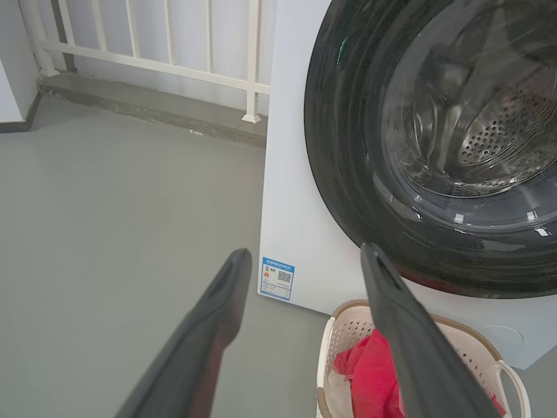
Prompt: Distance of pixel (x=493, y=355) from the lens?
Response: 39.4 centimetres

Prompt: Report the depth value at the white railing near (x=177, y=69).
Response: 115.2 centimetres

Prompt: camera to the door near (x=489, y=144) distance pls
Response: 33.4 centimetres

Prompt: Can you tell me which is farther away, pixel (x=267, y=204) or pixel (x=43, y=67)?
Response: Pixel (x=43, y=67)

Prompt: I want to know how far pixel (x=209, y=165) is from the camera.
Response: 105.4 centimetres

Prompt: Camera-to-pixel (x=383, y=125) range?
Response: 34.9 centimetres

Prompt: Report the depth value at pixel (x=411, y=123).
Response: 35.2 centimetres

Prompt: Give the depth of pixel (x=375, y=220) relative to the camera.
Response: 38.3 centimetres

